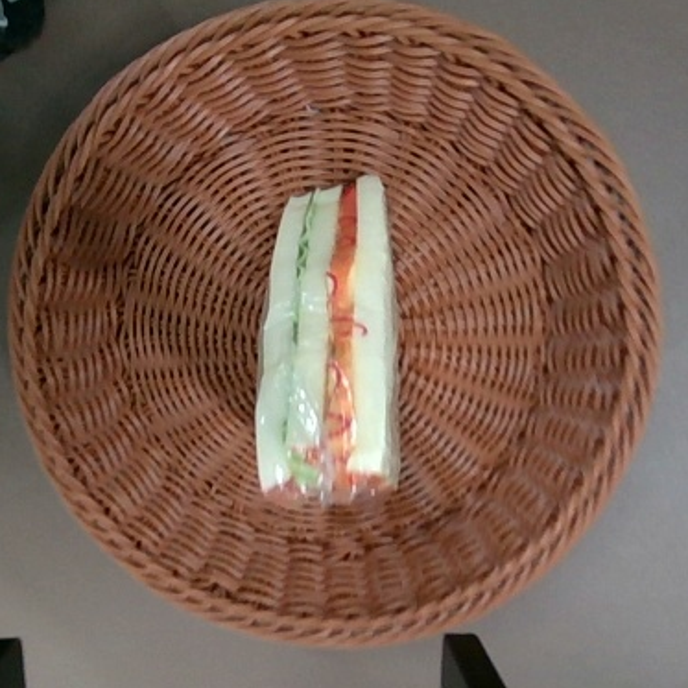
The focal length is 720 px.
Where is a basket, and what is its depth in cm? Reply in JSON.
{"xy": [517, 489], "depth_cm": 35.6}
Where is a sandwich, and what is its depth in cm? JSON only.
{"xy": [325, 340], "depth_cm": 27.8}
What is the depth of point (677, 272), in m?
0.354
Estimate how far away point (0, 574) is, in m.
0.422
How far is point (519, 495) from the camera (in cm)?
35.4
